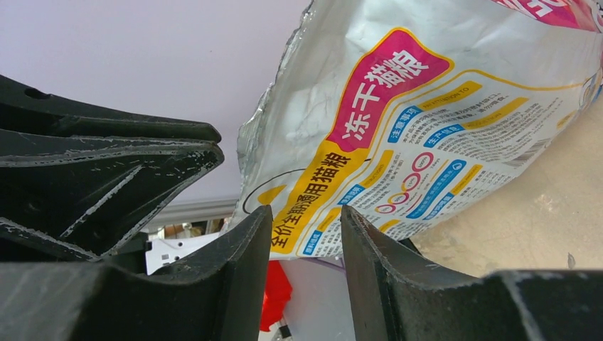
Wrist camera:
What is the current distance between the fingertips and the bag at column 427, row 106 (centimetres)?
I'd put it at 9.9 cm.
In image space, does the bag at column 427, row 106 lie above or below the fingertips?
In the 2D image, the bag at column 427, row 106 is above the fingertips.
